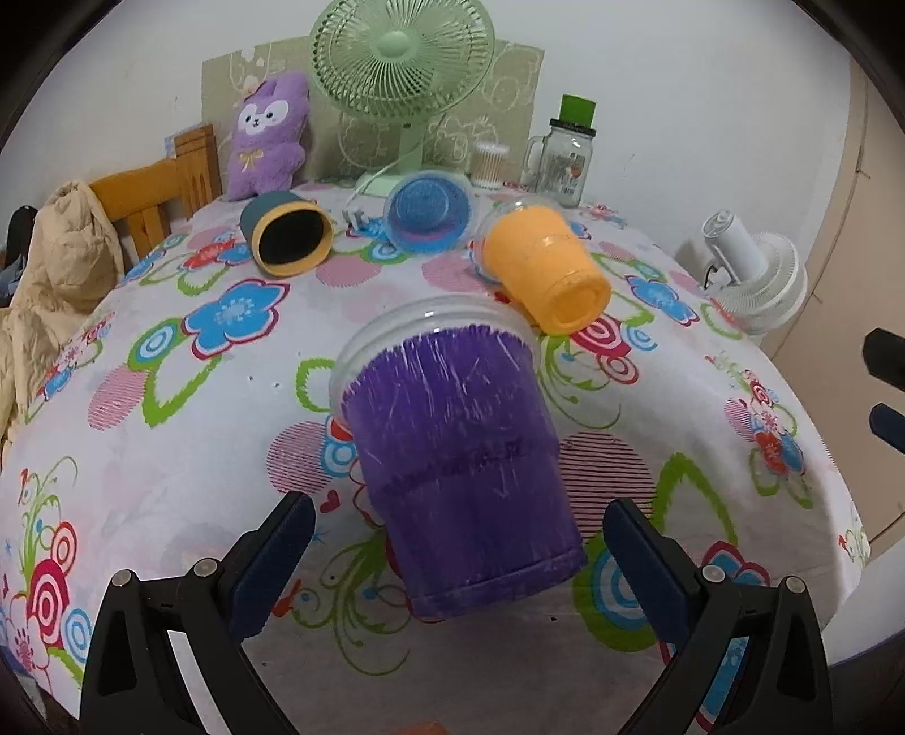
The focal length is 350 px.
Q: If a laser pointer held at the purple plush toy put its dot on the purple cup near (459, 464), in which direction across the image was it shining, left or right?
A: right
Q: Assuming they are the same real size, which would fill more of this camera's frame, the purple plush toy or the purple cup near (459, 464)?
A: the purple cup
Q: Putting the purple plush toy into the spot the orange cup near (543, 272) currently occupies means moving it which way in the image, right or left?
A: right
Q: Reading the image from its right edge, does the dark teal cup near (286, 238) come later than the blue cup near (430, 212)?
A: yes
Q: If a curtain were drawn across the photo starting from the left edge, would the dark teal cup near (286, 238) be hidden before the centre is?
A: yes
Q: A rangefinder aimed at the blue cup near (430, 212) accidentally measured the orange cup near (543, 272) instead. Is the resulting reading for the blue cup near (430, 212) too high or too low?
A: too low
